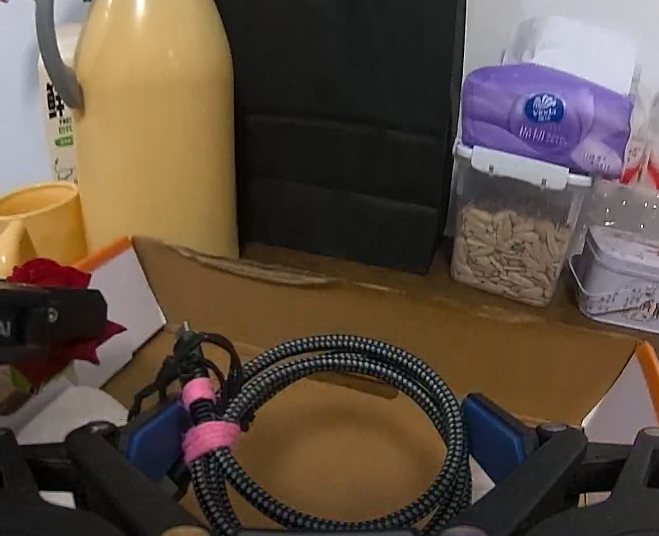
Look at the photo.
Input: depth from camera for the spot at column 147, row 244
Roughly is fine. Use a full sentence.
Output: The spot at column 147, row 244 appears at a camera distance of 30 centimeters.
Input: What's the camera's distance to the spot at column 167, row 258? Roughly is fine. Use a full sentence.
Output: Along the camera's viewing axis, the spot at column 167, row 258 is 30 centimeters out.
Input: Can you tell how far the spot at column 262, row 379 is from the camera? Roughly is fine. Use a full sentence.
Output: The spot at column 262, row 379 sits 14 centimeters from the camera.
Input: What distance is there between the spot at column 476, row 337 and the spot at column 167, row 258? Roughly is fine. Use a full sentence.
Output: Taking depth into account, the spot at column 476, row 337 and the spot at column 167, row 258 are 20 centimeters apart.
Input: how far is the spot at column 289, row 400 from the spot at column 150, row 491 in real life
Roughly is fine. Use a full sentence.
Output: Between the spot at column 150, row 491 and the spot at column 289, row 400, the distance is 21 centimeters.
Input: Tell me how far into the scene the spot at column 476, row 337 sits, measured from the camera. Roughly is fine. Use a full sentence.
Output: The depth at the spot at column 476, row 337 is 25 centimeters.
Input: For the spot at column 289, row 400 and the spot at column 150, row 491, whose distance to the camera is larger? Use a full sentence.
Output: Between the spot at column 289, row 400 and the spot at column 150, row 491, the more distant from the lens is the spot at column 289, row 400.
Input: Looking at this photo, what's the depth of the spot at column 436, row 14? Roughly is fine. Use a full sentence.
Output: From the viewpoint of this photo, the spot at column 436, row 14 is 34 centimeters away.
